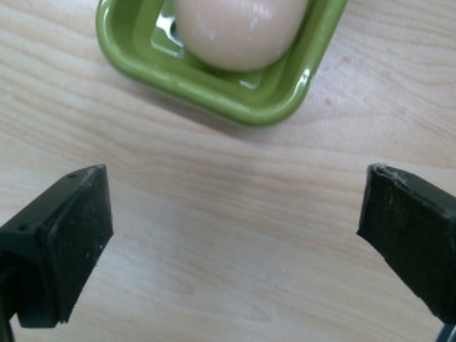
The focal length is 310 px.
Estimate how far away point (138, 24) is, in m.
0.143
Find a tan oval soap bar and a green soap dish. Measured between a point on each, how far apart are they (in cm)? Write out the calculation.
Tan oval soap bar: at (237, 32), depth ~ 12.6 cm
Green soap dish: at (143, 19), depth ~ 14.4 cm
Gap across the image ~ 4.5 cm
Depth gap = 14.4 - 12.6 = 1.8 cm
Straight-line distance = sqrt(gap across the image**2 + depth gap**2) = sqrt(4.5**2 + 1.8**2) = 4.8 cm
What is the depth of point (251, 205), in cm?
17.4
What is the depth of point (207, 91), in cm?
13.0
